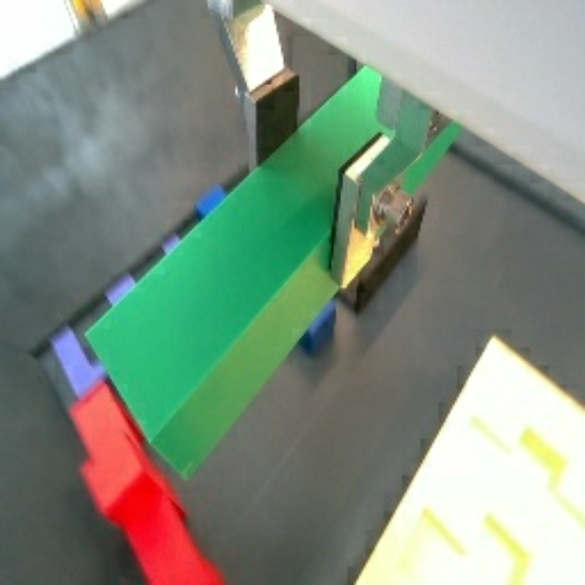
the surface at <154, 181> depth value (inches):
17.7
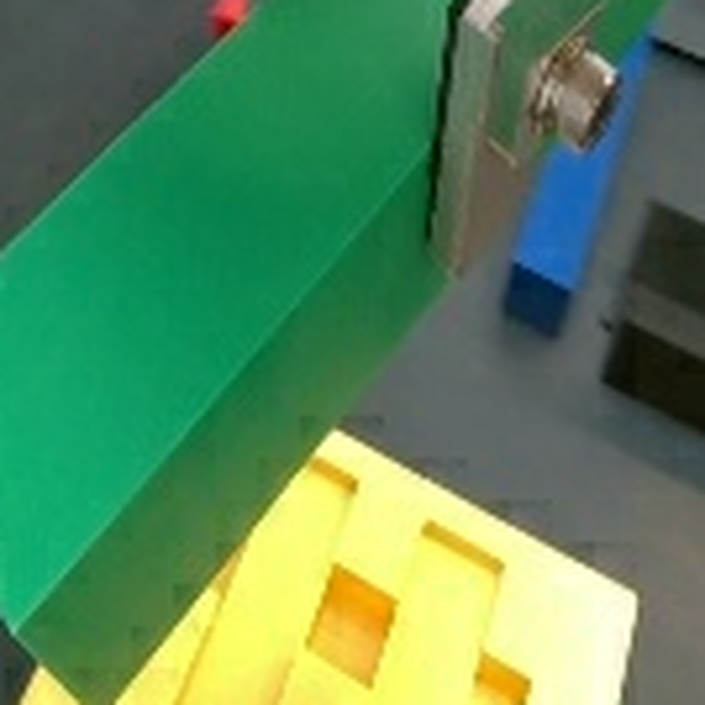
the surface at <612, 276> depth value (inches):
20.5
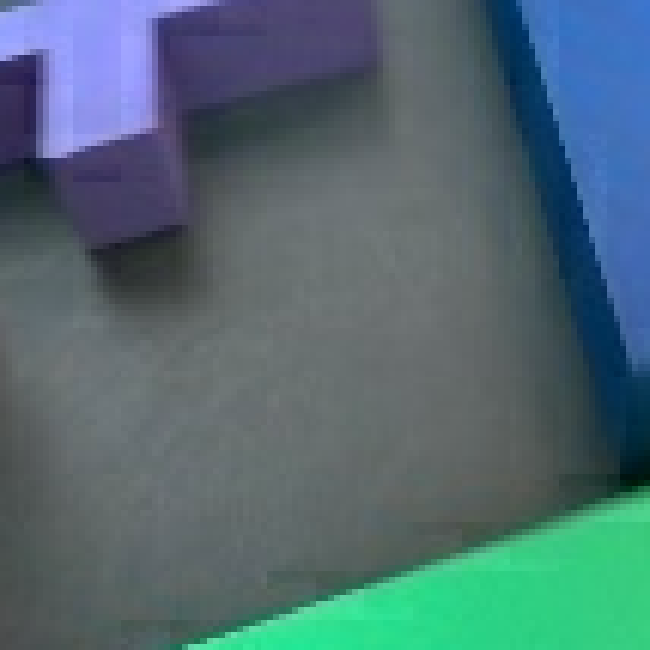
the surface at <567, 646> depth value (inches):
6.7
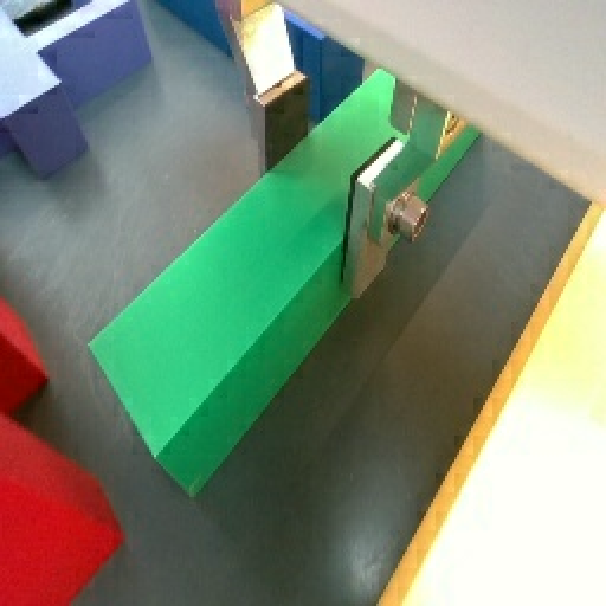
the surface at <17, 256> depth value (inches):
7.0
